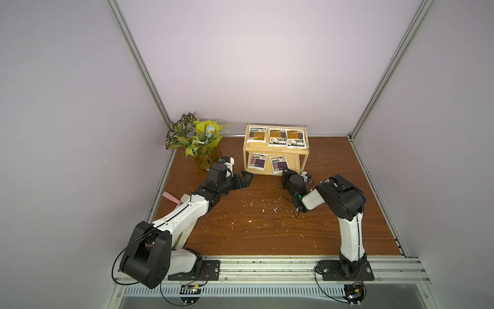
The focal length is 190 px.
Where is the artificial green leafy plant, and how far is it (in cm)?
(192, 134), 100.7 cm
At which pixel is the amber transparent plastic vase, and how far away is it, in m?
(205, 157), 1.079 m
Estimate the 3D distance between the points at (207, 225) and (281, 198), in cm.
38.7
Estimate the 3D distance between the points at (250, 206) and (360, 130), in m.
0.852
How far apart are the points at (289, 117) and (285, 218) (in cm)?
59.4
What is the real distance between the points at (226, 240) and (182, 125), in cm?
59.7
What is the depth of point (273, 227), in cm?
86.3
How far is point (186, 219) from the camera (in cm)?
51.9
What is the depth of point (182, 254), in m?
0.587
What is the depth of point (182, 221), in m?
0.499
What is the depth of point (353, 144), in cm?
125.1
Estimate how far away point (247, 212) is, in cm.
91.1
